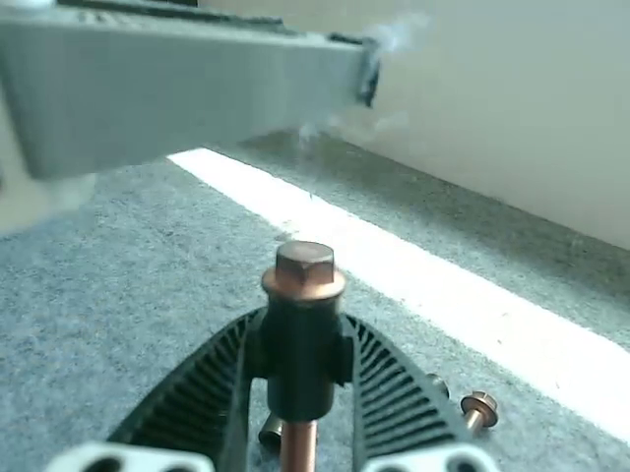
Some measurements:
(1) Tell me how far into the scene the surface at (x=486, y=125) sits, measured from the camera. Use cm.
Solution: That's 46.2 centimetres.
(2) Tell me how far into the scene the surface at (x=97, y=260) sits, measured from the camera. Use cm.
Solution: That's 33.8 centimetres.
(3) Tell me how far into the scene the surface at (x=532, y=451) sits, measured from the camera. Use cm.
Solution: That's 23.6 centimetres.
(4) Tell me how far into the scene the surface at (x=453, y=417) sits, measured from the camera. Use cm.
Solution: That's 8.4 centimetres.
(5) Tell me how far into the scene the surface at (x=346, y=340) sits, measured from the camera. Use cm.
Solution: That's 11.5 centimetres.
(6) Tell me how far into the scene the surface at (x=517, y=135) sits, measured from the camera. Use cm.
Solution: That's 44.6 centimetres.
